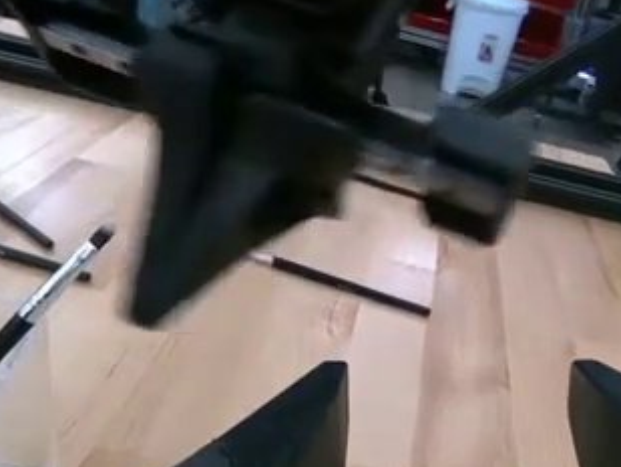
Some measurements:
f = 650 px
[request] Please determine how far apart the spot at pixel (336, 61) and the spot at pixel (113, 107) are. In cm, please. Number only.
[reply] 43.6
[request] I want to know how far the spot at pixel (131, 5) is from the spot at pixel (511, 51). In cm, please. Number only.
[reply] 382.4
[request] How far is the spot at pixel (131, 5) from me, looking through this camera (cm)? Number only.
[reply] 24.3
